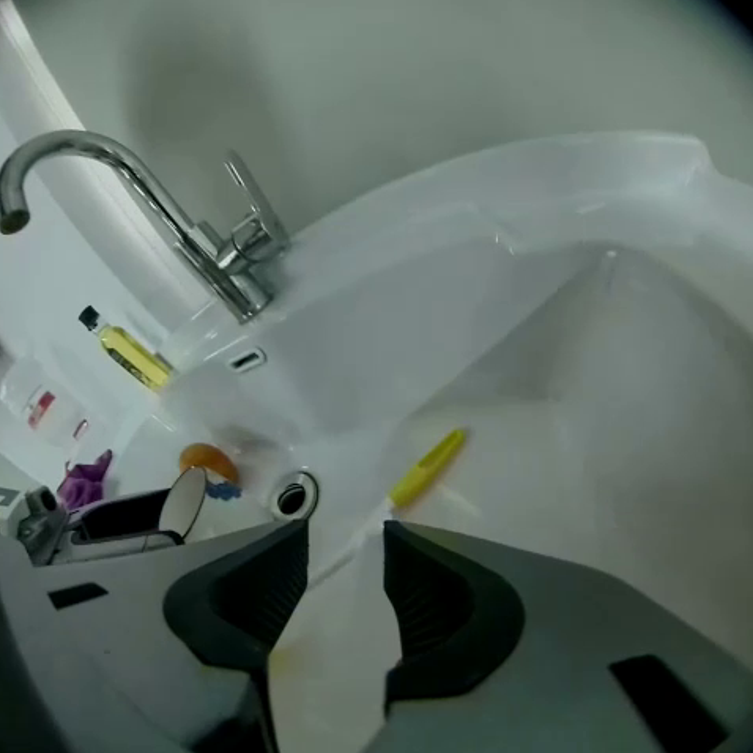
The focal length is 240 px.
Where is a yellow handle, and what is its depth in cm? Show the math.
Pixel: (424, 473)
Opposite edges: (394, 503), (465, 432)
Span in the image = √((465 - 394)² + (503 - 432)²) = 100 px
Real span ≈ 8.1 cm
Distance from the camera = focal length × real span / span in the image = 240 × 8.1 / 100 = 19.4 cm
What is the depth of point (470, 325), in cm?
13.8
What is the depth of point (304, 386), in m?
0.21
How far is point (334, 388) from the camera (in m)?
0.20
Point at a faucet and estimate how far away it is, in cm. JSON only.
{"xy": [224, 263], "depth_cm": 18.4}
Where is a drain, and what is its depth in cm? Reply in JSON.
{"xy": [295, 498], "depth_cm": 23.2}
